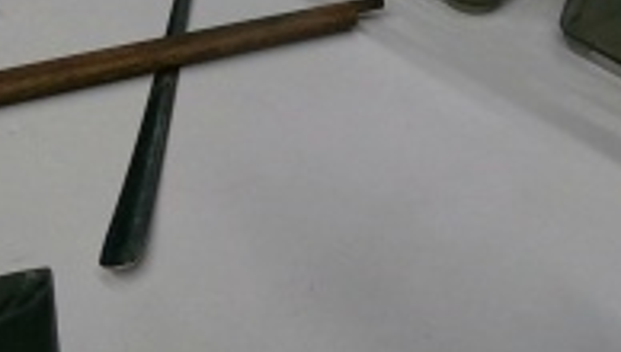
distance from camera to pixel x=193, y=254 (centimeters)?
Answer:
16.9 centimeters
